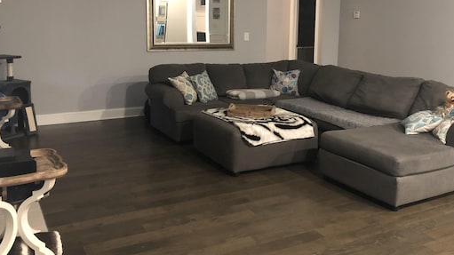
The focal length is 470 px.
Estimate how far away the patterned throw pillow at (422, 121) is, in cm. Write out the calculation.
Edge pixels: (401, 125), (443, 117)
True size ≈ 35.8 cm
Size in pixels = sqrt((443 - 401)^2 + (125 - 117)^2) = 43 px
Depth = focal length * true size / size in pixels = 470 * 35.8 / 43 = 391.3 cm
